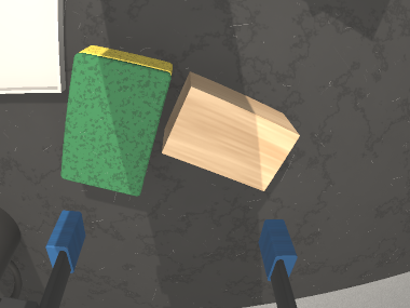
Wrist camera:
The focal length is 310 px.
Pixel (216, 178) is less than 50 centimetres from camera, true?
Yes
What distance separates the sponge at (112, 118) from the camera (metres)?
~0.217 metres
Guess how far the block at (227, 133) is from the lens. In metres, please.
~0.221 metres
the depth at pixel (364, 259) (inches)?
~14.4 inches
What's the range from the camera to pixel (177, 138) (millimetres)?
~221 millimetres
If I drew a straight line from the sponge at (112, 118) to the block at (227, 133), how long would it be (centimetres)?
~8.3 centimetres
